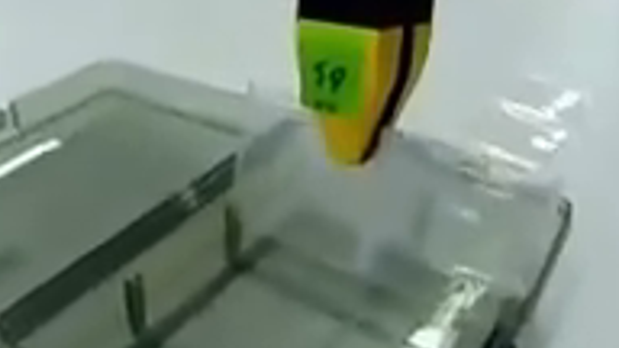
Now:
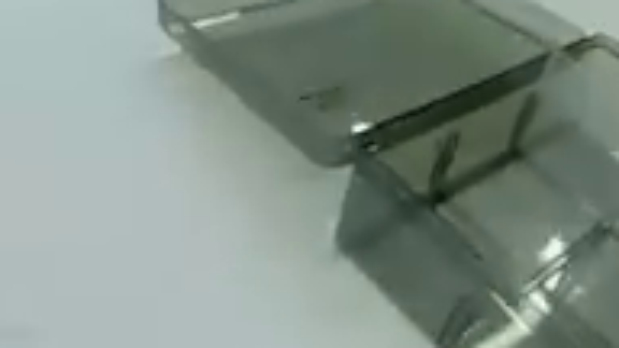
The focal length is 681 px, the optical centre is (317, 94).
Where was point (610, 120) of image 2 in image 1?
[347, 198]
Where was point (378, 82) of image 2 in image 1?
[57, 234]
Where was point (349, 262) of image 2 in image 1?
out of view
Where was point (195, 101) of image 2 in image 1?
out of view
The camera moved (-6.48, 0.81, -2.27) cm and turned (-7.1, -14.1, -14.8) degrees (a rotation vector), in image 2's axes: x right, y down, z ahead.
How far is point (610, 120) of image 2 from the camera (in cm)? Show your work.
Same point in image 1: (347, 198)
Lens distortion: too large to triangulate
Depth by eye ≈ 29.4 cm
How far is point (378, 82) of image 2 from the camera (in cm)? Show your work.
Same point in image 1: (57, 234)
Lens distortion: too large to triangulate
Depth by eye ≈ 26.3 cm
